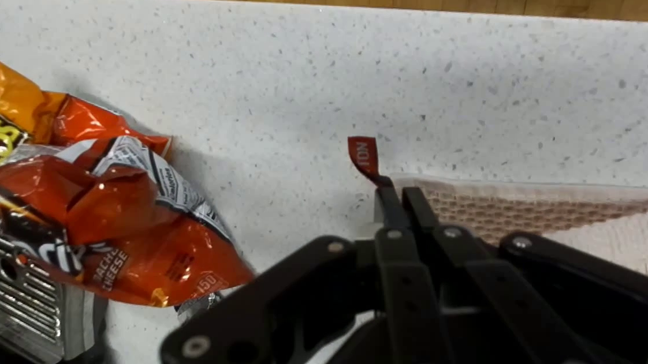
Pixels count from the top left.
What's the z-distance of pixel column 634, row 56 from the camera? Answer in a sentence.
It's 0.161 meters away.
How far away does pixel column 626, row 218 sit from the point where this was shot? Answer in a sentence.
It's 0.179 meters away.
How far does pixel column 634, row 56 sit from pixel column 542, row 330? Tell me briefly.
Approximately 0.137 meters.
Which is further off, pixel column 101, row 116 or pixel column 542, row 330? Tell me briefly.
Looks like pixel column 101, row 116.
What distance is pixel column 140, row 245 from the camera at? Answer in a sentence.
Pixel column 140, row 245 sits about 0.240 meters away.
